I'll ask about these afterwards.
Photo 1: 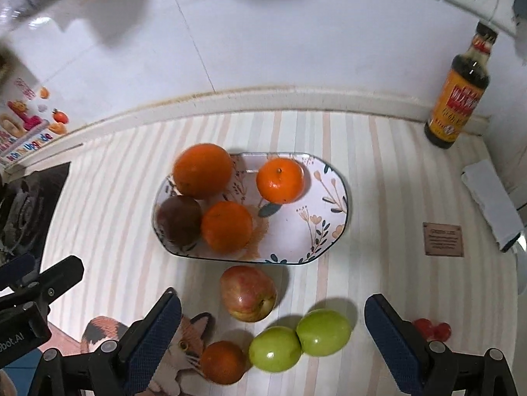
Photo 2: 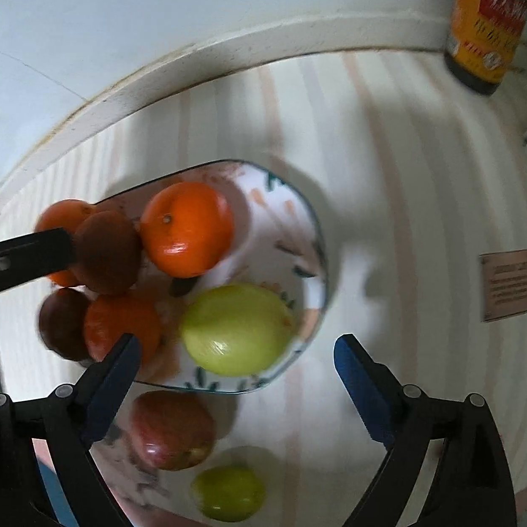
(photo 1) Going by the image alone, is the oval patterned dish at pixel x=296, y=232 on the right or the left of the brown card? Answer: left
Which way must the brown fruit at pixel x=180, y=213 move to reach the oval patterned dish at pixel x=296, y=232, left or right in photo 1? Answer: right
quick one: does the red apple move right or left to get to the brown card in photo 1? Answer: right
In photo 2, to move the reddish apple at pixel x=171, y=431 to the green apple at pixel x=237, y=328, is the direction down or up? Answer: up
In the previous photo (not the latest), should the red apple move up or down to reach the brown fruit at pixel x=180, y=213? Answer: up
